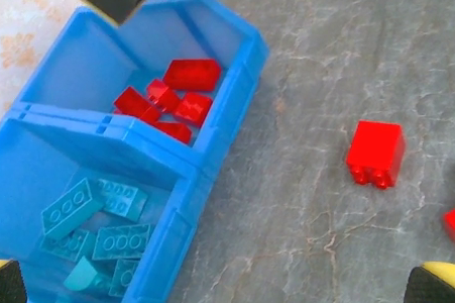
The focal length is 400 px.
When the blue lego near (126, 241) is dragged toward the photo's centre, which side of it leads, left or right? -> right
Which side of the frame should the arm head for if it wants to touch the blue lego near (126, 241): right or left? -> left
